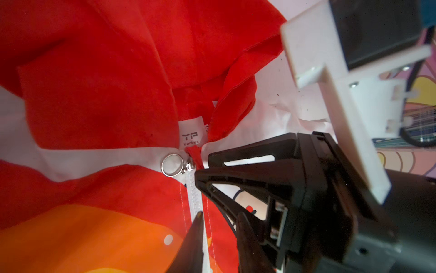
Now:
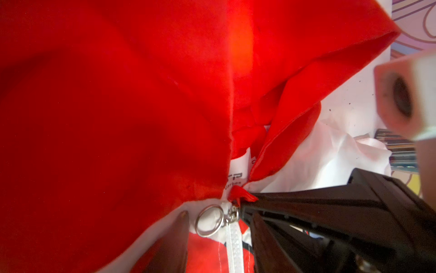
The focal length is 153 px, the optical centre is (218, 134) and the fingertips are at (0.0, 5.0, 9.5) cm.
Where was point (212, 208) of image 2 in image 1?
[174, 155]
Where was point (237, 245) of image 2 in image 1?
[195, 188]
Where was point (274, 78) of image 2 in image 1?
[217, 66]
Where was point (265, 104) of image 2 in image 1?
[213, 86]
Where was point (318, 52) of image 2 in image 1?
[245, 46]
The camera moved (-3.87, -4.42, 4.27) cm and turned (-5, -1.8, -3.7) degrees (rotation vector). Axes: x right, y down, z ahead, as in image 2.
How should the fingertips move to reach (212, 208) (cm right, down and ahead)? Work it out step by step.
Match in image 1: (174, 155)
Lens distortion: small
Corrected for the turn = (174, 155) rotated by (5, 1.8, 3.7) degrees = (179, 139)
Shift in y = 139 - 208 = -69 px
Pixels from centre = 139 - 134 = 5 px
Depth = (focal length * move down - pixels from centre * move ahead) / shift = (153 * (-4.42) - 5 * 4.27) / (-69) = (-676.26 - 21.35) / (-69) = -697.61 / (-69) = 10.1 cm
Right of the camera: about -0.4 cm
Down from the camera: about 4.6 cm
Offset = (right, down, depth) - fingertips = (-0.4, 4.6, 10.1) - (0.0, 5.0, 9.5) = (-0.4, -0.4, 0.6) cm
Would closing now pinch that exact spot? maybe
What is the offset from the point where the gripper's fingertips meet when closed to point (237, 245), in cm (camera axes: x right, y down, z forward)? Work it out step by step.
Match in image 1: (195, 188)
Lens distortion: small
Corrected for the turn = (195, 188) rotated by (5, 1.8, 3.7) degrees = (198, 172)
Shift in y = 172 - 245 = -73 px
Pixels from centre = 172 - 134 = 38 px
Depth = (focal length * move down - pixels from centre * move ahead) / shift = (153 * (-4.42) - 38 * 4.27) / (-73) = (-676.26 - 162.26) / (-73) = -838.52 / (-73) = 11.5 cm
Right of the camera: about 1.5 cm
Down from the camera: about 7.9 cm
Offset = (right, down, depth) - fingertips = (1.5, 7.9, 11.5) - (0.0, 5.0, 9.5) = (1.5, 2.9, 2.0) cm
Would closing now pinch that exact spot? no
